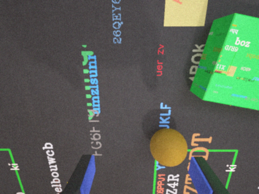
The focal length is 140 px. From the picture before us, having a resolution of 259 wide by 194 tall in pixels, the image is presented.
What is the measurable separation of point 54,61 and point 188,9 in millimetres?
142

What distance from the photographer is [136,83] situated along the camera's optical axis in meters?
0.157

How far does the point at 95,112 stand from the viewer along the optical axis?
0.169 m

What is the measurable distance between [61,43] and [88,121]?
90 mm

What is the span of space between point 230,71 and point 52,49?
168 millimetres

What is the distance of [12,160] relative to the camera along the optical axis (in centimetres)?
19.3

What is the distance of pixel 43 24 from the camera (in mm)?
139

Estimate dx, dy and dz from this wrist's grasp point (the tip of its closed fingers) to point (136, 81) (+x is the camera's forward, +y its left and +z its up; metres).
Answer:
(0.050, 0.002, 0.066)

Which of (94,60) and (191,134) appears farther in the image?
(191,134)

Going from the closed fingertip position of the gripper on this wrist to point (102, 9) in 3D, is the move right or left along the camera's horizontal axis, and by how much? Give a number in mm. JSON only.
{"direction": "left", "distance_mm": 35}

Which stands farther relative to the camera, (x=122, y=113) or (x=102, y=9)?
(x=122, y=113)

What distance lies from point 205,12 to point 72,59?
5.39 inches

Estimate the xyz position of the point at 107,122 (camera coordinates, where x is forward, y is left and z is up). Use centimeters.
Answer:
(17.3, 2.7, -3.0)

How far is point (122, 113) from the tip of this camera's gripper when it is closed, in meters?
0.071

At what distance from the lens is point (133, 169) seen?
0.196 m

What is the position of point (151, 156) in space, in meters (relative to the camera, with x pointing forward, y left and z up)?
(0.188, -0.030, -0.079)

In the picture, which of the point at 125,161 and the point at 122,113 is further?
the point at 125,161

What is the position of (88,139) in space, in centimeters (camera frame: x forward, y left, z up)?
(18.1, 5.2, -5.3)

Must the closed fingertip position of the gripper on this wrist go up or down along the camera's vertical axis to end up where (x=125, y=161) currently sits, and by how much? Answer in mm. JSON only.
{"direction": "down", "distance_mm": 37}

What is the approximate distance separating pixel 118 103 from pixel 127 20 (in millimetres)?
86

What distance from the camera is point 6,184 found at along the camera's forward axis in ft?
0.681

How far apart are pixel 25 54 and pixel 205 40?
18.3 centimetres

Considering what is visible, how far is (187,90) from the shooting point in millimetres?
159

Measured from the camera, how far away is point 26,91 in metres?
0.161

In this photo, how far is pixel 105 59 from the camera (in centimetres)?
14.9
